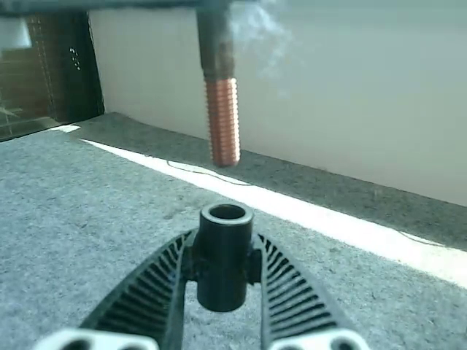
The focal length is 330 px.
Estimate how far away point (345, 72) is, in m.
0.44
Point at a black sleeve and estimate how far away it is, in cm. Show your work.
Pixel: (222, 251)
Endpoints: (215, 311), (226, 202)
Size in pixels = √((226 - 215)² + (311 - 202)²) = 110 px
True size ≈ 4.0 cm
Depth = focal length · true size / size in pixels = 330 · 4.0 / 110 = 12.0 cm
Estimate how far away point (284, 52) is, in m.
0.47
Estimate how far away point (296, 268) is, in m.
0.10
